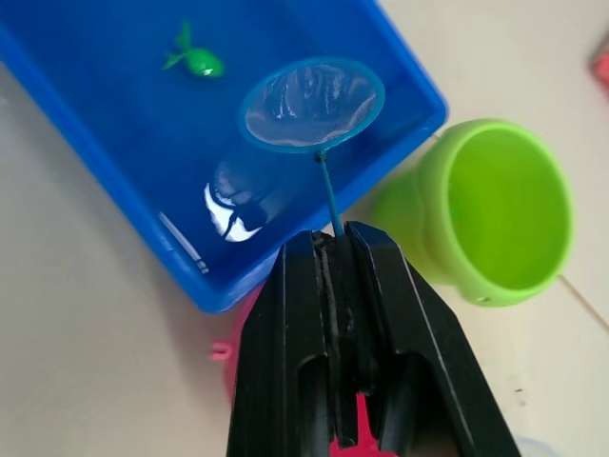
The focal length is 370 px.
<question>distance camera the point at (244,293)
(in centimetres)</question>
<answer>19.8 centimetres</answer>
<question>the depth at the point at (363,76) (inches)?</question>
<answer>7.5 inches</answer>
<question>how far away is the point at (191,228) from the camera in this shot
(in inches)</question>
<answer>9.1 inches</answer>
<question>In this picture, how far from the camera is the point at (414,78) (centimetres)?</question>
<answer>23.3 centimetres</answer>
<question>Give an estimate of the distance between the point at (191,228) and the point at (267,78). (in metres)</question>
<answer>0.100 metres</answer>
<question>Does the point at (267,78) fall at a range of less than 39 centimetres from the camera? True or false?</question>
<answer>true</answer>
